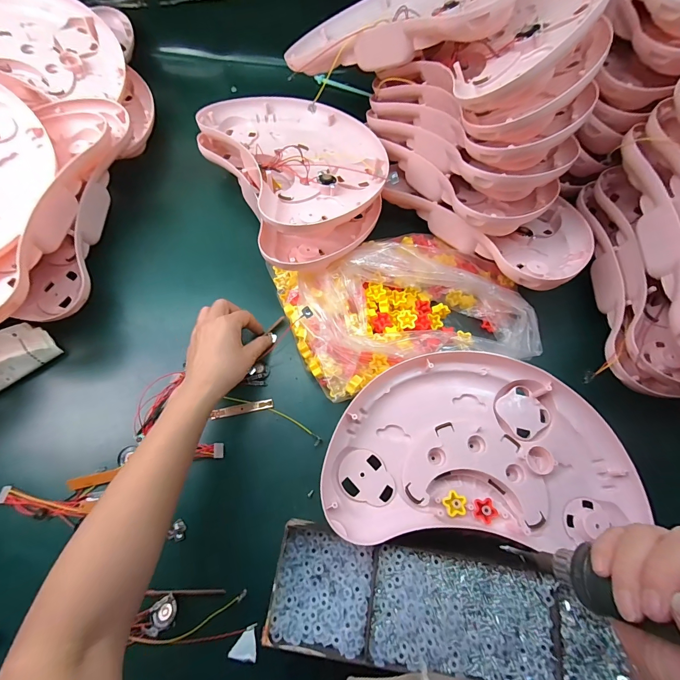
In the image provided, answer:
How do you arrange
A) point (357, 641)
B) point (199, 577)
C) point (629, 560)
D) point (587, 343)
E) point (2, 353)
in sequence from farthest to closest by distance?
1. point (587, 343)
2. point (2, 353)
3. point (199, 577)
4. point (357, 641)
5. point (629, 560)

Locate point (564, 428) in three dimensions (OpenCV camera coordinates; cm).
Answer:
(27.2, 10.7, 41.5)

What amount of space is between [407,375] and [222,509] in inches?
10.79

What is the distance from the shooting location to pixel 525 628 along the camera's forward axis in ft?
1.115

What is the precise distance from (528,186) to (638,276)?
0.198 metres

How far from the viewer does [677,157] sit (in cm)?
41.5

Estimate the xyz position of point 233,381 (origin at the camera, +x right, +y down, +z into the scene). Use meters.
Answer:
(-0.124, 0.048, 0.399)

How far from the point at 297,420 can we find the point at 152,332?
0.825 feet

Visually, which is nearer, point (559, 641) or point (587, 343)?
point (559, 641)

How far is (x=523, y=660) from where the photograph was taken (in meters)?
0.332

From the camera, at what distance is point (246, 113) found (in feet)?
1.910

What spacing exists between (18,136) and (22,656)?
23.85 inches

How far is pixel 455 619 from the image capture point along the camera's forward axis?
0.340m

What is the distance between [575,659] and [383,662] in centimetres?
18.7

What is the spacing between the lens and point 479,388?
43.1 cm

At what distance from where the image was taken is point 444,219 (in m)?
0.513

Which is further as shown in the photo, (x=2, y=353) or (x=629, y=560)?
(x=2, y=353)

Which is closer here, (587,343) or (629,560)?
(629,560)

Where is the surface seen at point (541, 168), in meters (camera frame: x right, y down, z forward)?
(0.292, -0.249, 0.498)

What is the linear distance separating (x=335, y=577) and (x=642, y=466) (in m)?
0.534

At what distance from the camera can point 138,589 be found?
27.9 centimetres

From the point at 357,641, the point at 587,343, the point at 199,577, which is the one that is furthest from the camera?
the point at 587,343

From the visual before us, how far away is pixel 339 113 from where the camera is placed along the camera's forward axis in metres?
0.571
